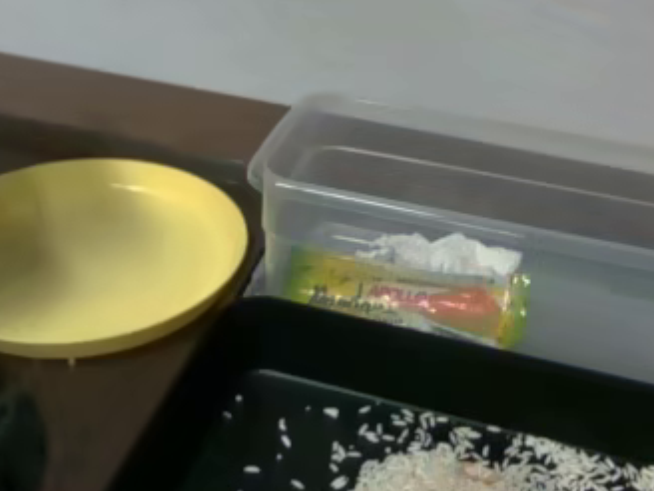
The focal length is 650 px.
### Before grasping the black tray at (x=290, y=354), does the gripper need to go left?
yes

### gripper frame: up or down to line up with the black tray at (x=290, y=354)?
Move down.

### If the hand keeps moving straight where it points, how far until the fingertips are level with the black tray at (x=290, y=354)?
That'd be 19 centimetres.

